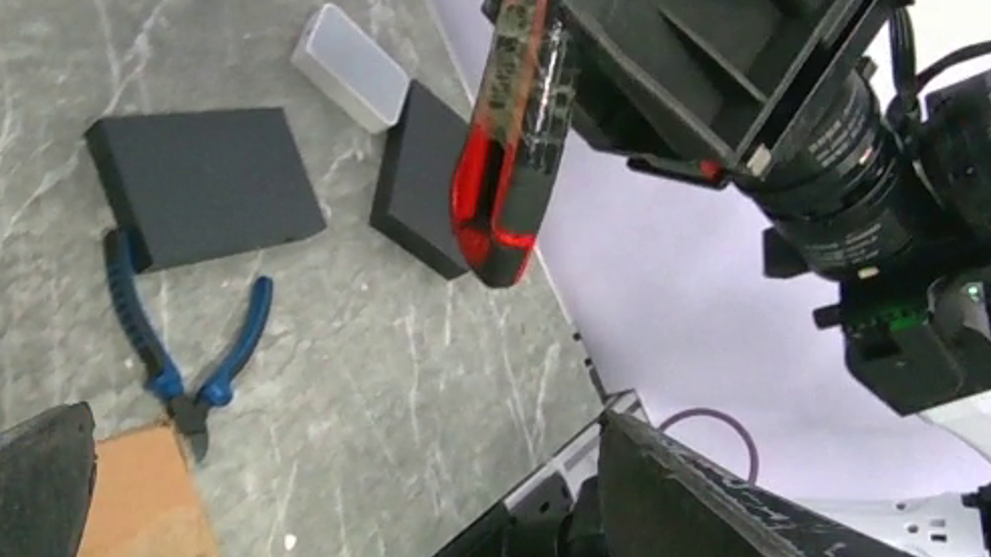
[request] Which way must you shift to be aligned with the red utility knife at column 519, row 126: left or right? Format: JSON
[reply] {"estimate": "right"}
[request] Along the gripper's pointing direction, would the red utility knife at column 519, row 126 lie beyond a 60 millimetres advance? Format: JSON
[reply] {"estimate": true}
